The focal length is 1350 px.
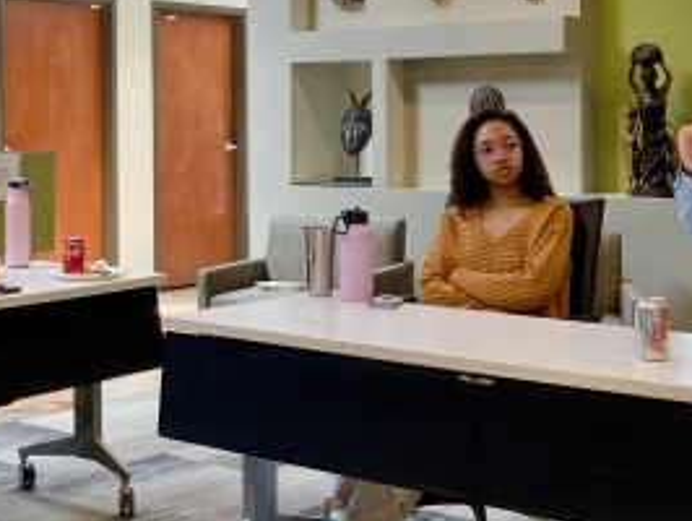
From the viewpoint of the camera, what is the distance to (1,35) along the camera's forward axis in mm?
7673

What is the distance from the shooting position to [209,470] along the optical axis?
4.59 m

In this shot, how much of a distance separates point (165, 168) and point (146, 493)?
15.6 ft

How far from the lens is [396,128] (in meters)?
5.62

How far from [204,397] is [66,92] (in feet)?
18.2

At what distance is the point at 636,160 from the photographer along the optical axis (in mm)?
4973

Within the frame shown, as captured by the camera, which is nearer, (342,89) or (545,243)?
(545,243)

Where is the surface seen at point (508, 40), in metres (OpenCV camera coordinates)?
(0.62, -0.84, 5.12)

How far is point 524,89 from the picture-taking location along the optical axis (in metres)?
5.35

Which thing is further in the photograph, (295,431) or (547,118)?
(547,118)

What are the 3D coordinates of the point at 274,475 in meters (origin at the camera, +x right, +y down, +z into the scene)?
(-0.18, 0.52, 3.34)

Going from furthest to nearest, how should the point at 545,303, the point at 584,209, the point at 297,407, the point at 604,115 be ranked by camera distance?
the point at 604,115
the point at 584,209
the point at 545,303
the point at 297,407

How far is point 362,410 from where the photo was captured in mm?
2743

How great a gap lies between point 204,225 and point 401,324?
6.32 meters

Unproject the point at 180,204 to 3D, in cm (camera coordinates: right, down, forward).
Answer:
(-110, -37, 897)

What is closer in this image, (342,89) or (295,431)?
(295,431)

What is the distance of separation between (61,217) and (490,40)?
13.1ft

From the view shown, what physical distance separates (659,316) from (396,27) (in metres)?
3.21

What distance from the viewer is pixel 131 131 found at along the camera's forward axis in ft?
28.0

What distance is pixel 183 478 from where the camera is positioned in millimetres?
4489

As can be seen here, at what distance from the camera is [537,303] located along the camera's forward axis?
3.50 m

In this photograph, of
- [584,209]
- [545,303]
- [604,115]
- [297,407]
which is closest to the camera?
[297,407]

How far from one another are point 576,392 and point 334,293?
1.00 meters
